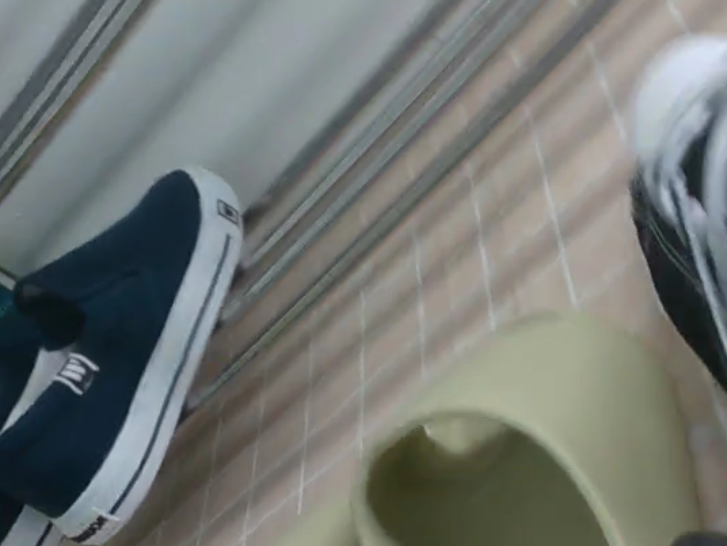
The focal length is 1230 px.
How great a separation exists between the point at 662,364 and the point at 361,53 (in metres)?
0.426

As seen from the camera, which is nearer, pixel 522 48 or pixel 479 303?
pixel 479 303

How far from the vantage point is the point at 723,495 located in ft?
1.311

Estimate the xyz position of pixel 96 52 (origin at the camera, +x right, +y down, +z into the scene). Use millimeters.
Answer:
(-131, -108, 611)

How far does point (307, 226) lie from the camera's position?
29.46 inches

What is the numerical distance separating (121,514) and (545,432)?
293 mm

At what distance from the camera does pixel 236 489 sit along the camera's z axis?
2.367 feet

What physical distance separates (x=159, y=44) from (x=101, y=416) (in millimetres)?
311

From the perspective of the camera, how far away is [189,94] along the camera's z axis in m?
0.846

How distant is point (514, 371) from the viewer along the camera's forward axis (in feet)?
1.403

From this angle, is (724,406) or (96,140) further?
(96,140)

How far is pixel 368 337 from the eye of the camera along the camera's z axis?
0.696 metres

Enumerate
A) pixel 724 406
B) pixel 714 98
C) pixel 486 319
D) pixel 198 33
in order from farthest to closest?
1. pixel 198 33
2. pixel 486 319
3. pixel 724 406
4. pixel 714 98

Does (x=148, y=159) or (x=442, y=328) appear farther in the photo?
(x=148, y=159)

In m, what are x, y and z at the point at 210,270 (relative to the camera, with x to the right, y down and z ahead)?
(-0.086, -0.001, 0.695)

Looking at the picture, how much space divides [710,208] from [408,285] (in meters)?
0.357

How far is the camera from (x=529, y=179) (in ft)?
2.115

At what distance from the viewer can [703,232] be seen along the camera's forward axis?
34.5 centimetres

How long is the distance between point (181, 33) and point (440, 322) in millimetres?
308

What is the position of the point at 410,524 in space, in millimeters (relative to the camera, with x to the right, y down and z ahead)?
(17, 92, 445)

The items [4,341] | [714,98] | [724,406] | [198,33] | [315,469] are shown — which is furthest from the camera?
[198,33]

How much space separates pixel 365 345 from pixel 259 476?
3.88 inches

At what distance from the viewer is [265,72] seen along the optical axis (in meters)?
0.836
